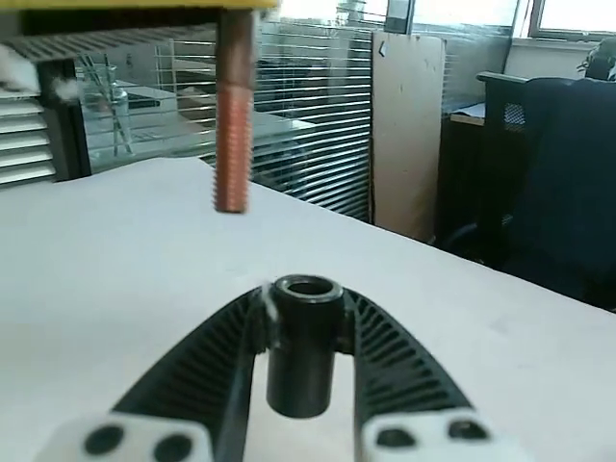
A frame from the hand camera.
Q1. More than 0.06 metres between the camera and the black sleeve at (305, 342)? Return a boolean.
A1. true

Q2. depth of pixel (584, 245)
Tell me briefly.
A2. Roughly 0.572 metres.

Q3. distance camera pixel (12, 377)
Tell me briefly.
A3. Roughly 0.304 metres from the viewpoint.

Q4. Any idea how far the black sleeve at (305, 342) is from pixel (533, 167)? Tell me briefly.
A4. It comes to 0.559 metres.

Q5. Which sits further from the lens, pixel (533, 167) or pixel (236, 381)? Tell me briefly.
A5. Probably pixel (533, 167).

